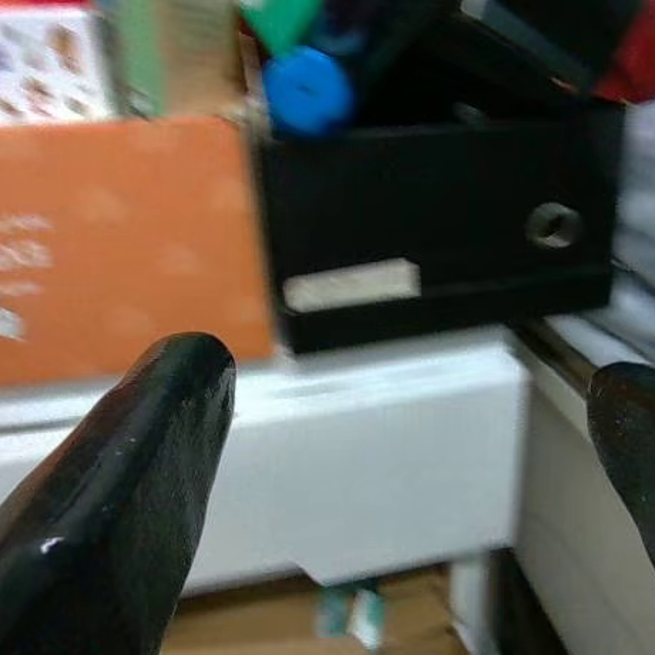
Comparing the blue bottle cap at pixel (308, 86) and the black box at pixel (481, 221), the physically smaller object is the blue bottle cap.
The black box at pixel (481, 221), as compared with the blue bottle cap at pixel (308, 86), is found further to the right in the image.
Sliding the black box at pixel (481, 221) over to the blue bottle cap at pixel (308, 86) would move it in the image in this vertical direction: up.
